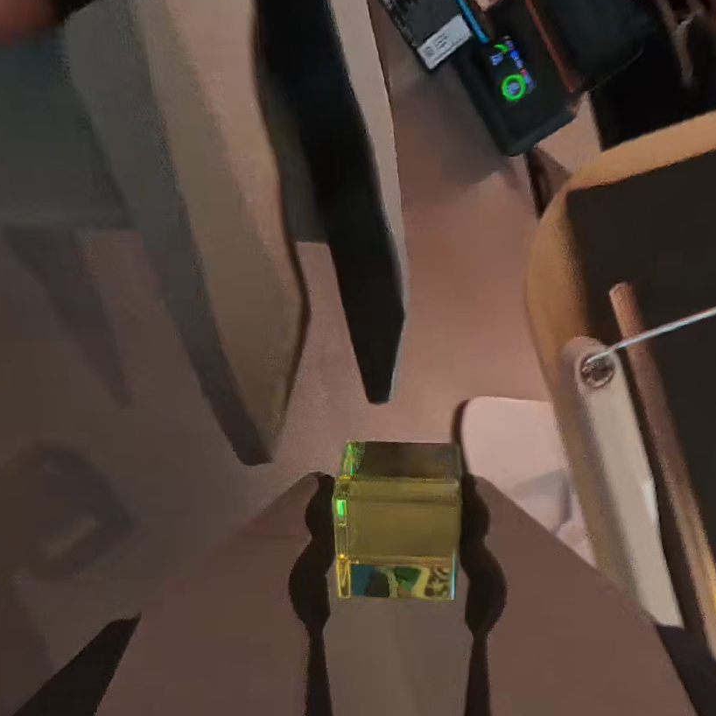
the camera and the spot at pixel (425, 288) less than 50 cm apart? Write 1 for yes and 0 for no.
1
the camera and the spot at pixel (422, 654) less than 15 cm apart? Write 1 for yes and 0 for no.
0
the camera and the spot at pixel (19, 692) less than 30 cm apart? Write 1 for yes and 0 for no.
1
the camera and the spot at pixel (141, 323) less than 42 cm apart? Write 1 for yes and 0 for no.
1
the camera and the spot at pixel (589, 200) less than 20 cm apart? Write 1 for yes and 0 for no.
0
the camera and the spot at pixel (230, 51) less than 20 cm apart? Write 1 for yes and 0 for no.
1
